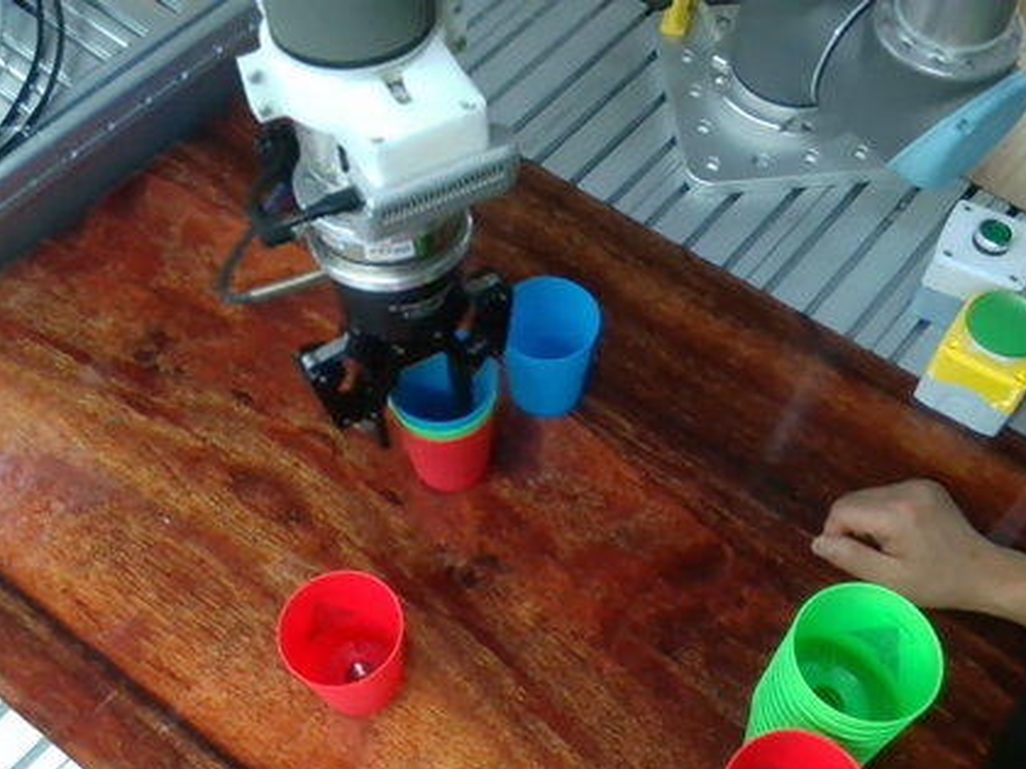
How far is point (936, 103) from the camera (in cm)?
84.8
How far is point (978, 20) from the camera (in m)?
0.79
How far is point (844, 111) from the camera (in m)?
0.91
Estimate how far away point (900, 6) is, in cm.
82.1
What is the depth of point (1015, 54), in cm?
83.1
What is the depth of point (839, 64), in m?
0.90
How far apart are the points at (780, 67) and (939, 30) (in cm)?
17.2
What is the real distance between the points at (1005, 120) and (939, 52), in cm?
10.9
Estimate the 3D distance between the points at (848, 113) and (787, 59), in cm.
7.3
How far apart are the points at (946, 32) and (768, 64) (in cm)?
19.0
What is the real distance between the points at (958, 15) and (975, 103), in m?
0.07
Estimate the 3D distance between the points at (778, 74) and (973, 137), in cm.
18.1
